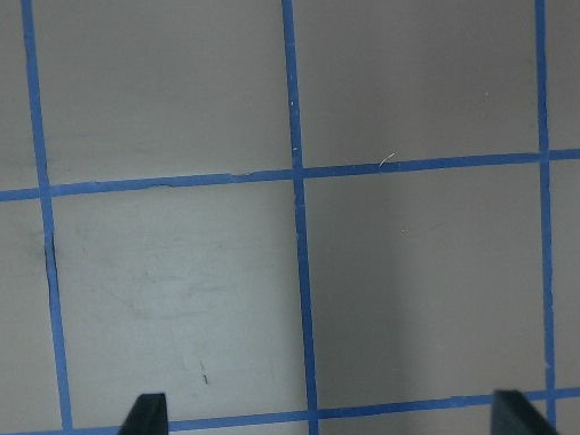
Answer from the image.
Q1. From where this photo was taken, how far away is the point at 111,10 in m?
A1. 0.489

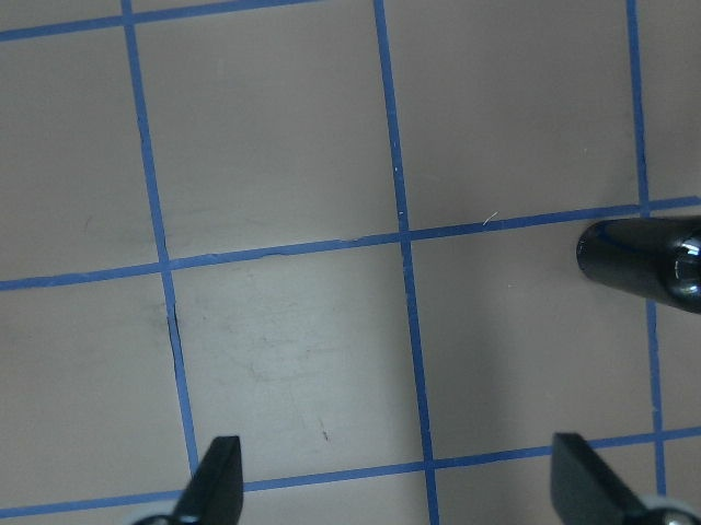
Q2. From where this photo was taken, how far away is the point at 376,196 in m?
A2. 0.502

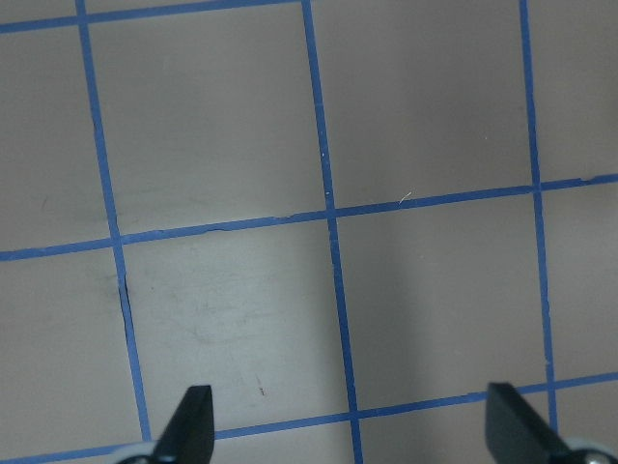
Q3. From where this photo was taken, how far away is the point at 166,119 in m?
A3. 0.489

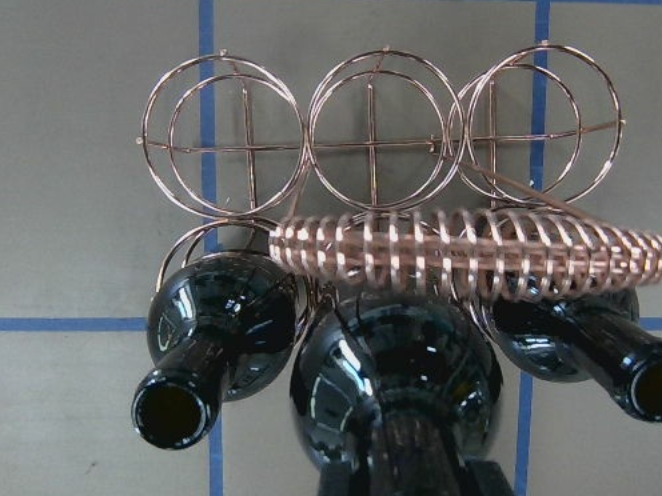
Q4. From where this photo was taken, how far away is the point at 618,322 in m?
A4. 0.243

